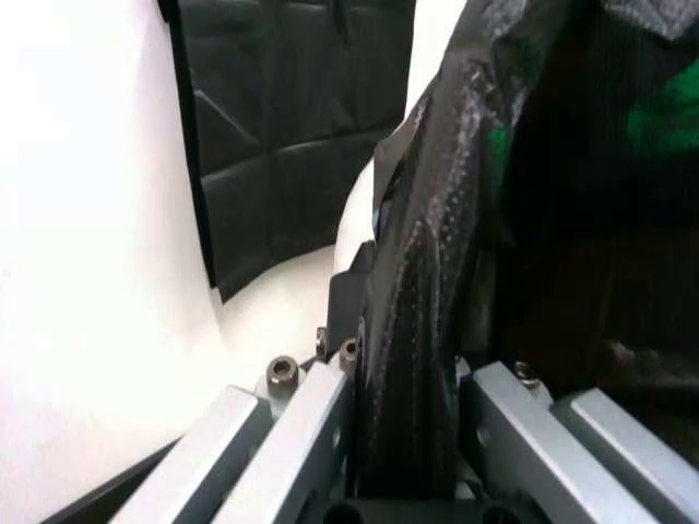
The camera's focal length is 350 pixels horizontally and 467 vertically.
Weighing pixel 181,313 against pixel 235,39 for camera distance, the nearer is pixel 235,39.
Measured from the camera, pixel 226,439 is 7.1cm away.
The camera depth at pixel 348,146 is 47.0cm.
From the viewpoint of this photo, pixel 285,163 is 41.9cm away.
The z-distance from the camera to pixel 187,266 is 41.5cm.
From where the picture was taken, pixel 272,237 is about 44.1cm away.
The vector from pixel 187,266 to pixel 226,439 has a length of 38.2cm.
The real-world distance between pixel 348,146 and pixel 181,313 is approximately 26.2cm.
